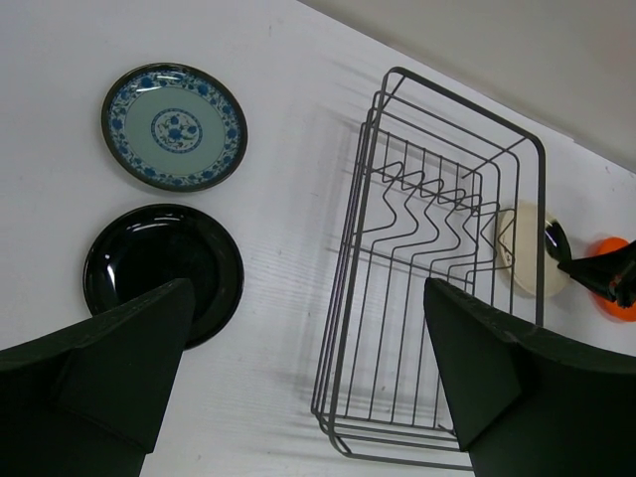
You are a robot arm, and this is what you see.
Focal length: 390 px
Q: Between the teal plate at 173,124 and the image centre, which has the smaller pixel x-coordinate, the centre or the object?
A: the object
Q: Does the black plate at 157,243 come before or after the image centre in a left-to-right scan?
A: before
